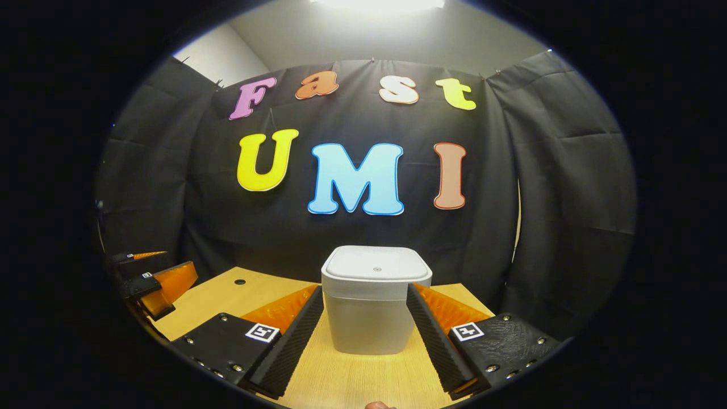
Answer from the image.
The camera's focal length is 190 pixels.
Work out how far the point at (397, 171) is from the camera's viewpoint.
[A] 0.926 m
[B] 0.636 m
B
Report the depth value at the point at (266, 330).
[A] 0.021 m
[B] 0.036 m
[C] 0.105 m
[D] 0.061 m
D
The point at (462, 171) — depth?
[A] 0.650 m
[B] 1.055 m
A
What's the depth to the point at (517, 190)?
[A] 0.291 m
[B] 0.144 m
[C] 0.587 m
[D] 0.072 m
C
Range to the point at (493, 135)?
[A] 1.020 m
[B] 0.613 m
B
